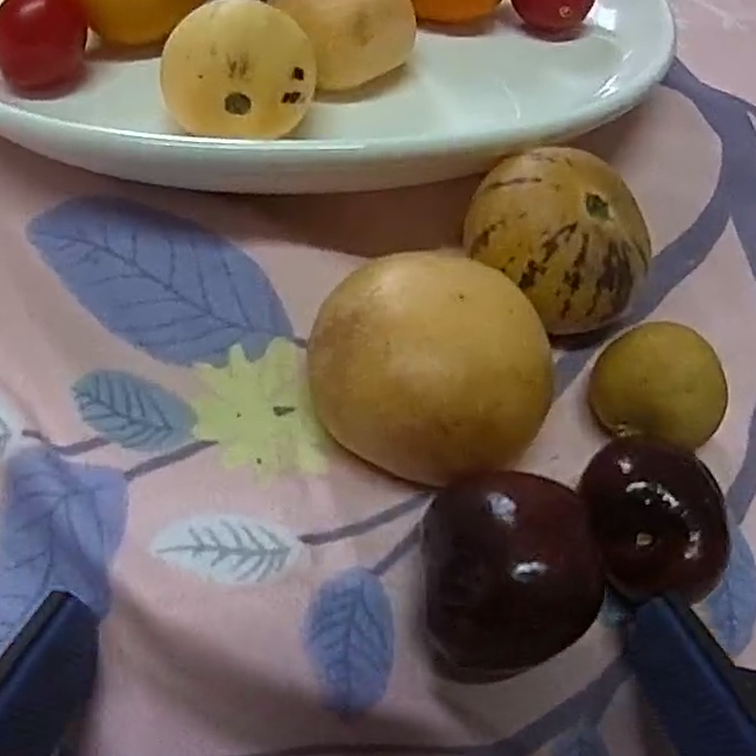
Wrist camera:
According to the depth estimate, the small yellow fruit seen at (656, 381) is 129 millimetres from the camera.
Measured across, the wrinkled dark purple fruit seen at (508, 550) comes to 28 millimetres.
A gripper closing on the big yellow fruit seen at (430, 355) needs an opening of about 42 millimetres.
